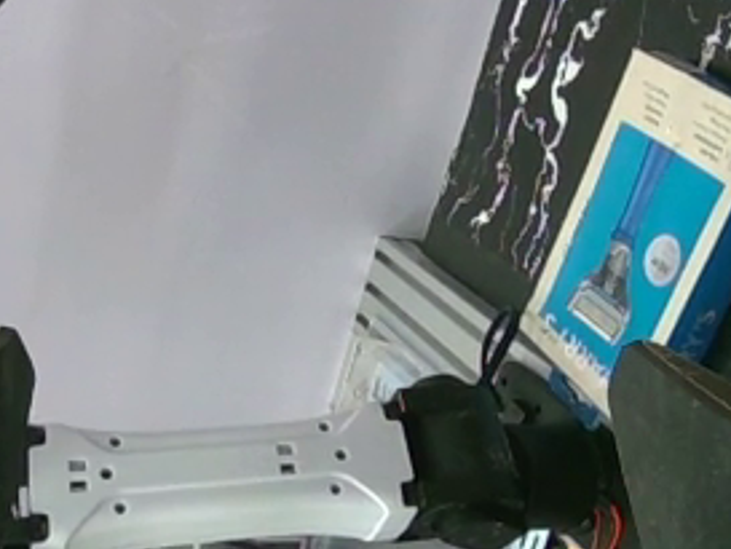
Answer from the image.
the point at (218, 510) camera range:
52.3 centimeters
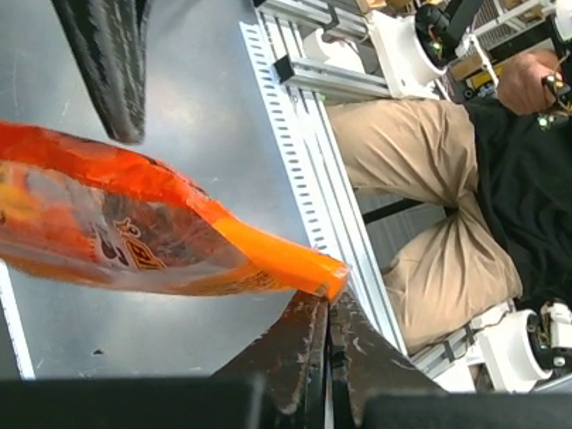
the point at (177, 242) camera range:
12.5 centimeters
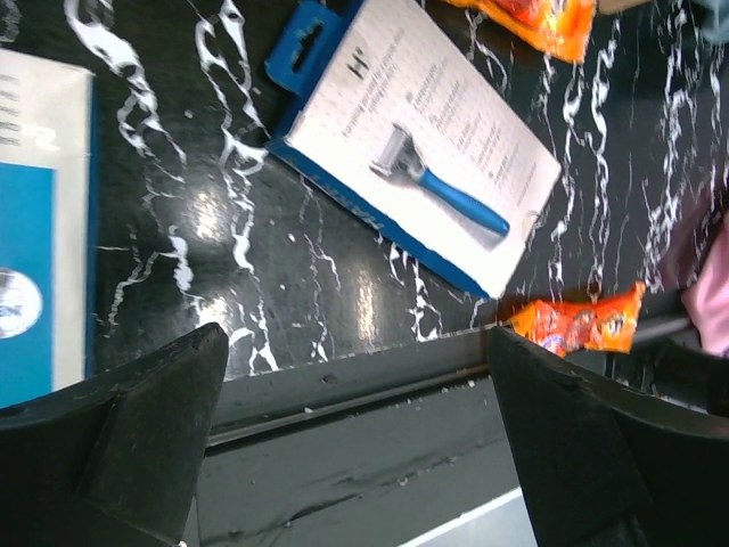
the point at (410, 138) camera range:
25.6 centimeters
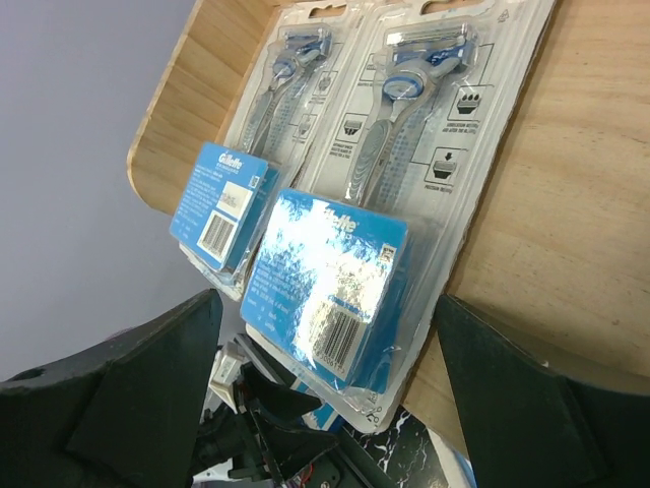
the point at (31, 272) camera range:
62.9 centimeters
